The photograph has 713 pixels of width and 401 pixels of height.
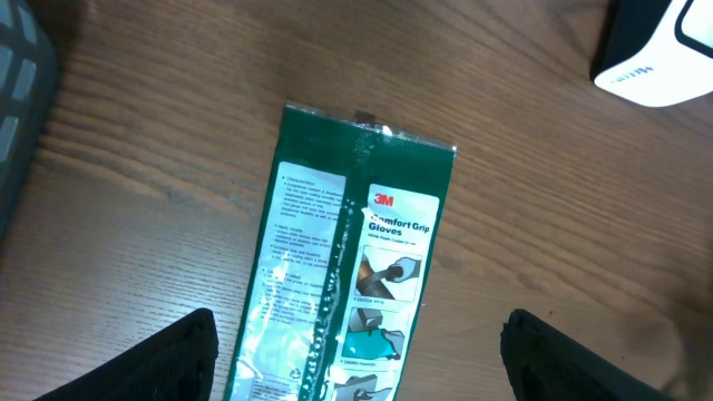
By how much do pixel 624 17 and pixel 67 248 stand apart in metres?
0.479

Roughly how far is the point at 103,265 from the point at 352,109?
211mm

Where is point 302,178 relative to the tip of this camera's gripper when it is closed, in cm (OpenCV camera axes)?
(-4.1, -5.0, 17.3)

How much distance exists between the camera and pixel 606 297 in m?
0.358

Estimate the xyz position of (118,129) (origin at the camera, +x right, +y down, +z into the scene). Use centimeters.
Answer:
(-16.5, -4.9, 24.6)

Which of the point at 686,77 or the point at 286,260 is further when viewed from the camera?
the point at 686,77

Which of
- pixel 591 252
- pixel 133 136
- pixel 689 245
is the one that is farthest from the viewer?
pixel 689 245

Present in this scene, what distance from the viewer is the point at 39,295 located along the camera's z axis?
0.793ft

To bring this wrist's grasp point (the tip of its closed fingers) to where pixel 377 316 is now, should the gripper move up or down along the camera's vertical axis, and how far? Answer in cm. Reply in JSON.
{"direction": "down", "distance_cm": 5.7}

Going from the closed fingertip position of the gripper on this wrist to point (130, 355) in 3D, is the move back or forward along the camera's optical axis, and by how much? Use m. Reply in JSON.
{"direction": "back", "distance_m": 0.028}

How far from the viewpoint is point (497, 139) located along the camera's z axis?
31.6 cm

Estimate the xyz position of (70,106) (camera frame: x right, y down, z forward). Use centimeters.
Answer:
(-19.2, -6.3, 23.8)

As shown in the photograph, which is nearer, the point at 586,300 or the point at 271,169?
the point at 271,169

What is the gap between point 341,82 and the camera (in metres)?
0.280

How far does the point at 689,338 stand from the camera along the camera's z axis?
0.389 m

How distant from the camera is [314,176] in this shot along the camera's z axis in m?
0.269

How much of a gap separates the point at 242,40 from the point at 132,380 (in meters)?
0.251

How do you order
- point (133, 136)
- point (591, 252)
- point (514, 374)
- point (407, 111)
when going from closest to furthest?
point (514, 374) → point (133, 136) → point (407, 111) → point (591, 252)

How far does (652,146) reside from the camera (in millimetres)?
358

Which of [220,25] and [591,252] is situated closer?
[220,25]

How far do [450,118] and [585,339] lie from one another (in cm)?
25.9

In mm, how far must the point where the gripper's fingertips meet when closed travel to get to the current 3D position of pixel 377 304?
194

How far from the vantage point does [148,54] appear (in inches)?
9.71

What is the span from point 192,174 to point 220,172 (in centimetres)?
1.9

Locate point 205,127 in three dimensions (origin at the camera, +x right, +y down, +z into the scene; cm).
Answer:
(-11.0, -5.3, 25.9)

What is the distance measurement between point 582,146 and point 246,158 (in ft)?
0.990

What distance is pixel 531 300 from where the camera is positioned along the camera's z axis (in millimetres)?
337
